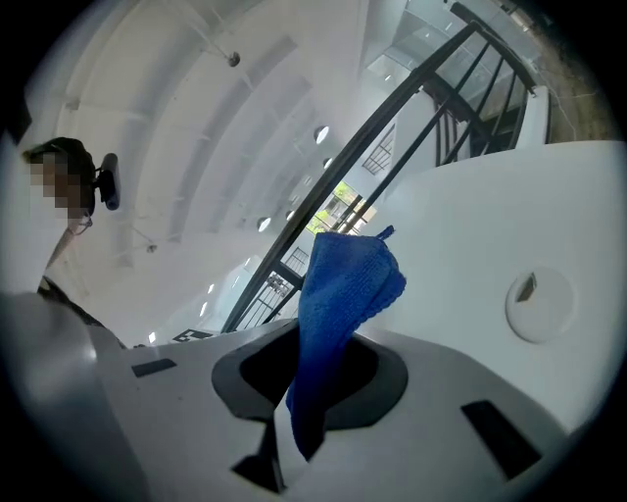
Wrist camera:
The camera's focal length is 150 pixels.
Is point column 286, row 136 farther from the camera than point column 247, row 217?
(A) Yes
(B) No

B

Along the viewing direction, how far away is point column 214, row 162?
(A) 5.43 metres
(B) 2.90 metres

B

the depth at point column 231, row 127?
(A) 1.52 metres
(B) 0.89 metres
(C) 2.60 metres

C

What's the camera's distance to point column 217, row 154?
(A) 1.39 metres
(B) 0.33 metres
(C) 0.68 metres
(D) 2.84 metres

D

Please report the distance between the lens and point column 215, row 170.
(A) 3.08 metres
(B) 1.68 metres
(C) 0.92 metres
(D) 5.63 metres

A

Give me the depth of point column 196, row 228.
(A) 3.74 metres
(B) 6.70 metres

A

